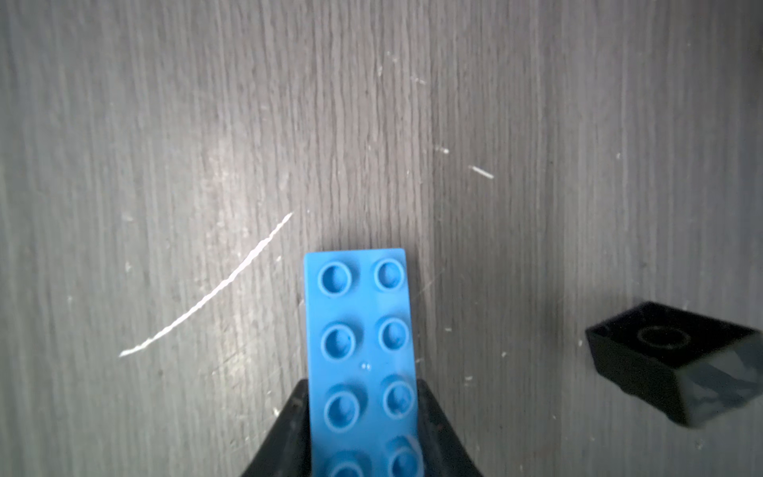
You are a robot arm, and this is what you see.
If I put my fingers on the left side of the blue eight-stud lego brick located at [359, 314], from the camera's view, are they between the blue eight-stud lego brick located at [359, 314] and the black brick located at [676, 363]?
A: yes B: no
B
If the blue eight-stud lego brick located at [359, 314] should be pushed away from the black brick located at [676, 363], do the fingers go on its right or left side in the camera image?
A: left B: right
B
